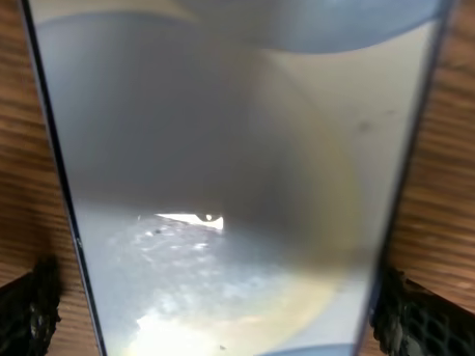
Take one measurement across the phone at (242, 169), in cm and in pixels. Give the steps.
Physical size ≈ 8.3 cm
Opposite edges: (57, 169), (406, 169)
Apparent size = 406 - 57 = 349 px
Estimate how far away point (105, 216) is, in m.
0.084
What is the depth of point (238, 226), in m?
0.084
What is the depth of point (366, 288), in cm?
9.3
